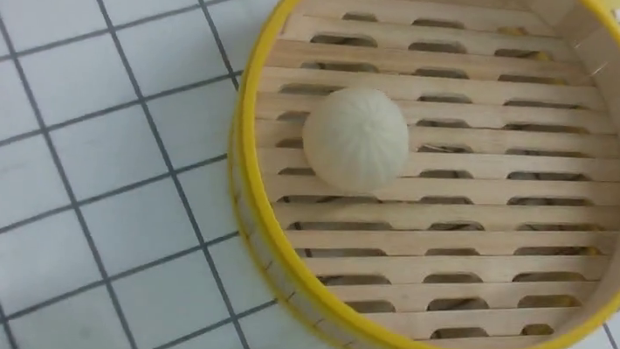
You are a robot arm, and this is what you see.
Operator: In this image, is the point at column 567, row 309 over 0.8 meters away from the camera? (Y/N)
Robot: N
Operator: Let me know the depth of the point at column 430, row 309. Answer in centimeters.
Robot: 39.3 centimeters
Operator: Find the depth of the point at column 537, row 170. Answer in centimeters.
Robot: 41.4 centimeters
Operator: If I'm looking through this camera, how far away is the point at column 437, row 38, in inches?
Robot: 16.6 inches
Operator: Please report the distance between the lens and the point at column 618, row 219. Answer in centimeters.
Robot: 41.4 centimeters
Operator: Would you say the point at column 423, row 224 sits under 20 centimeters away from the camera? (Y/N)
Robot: N
